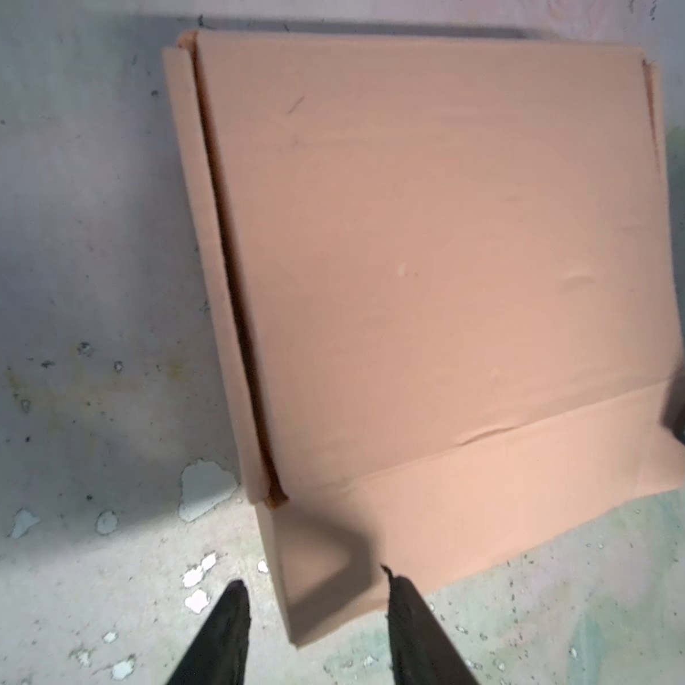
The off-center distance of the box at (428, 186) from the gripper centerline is 2.9 cm right.
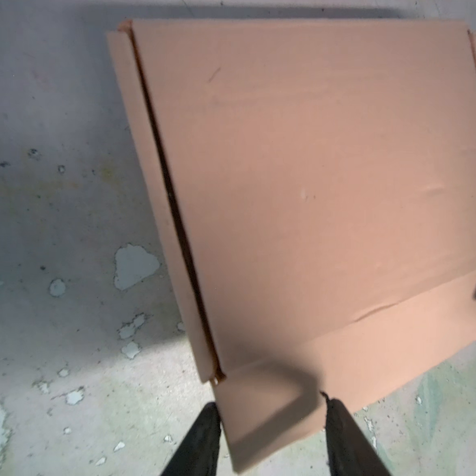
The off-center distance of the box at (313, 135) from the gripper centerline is 1.4 cm right.
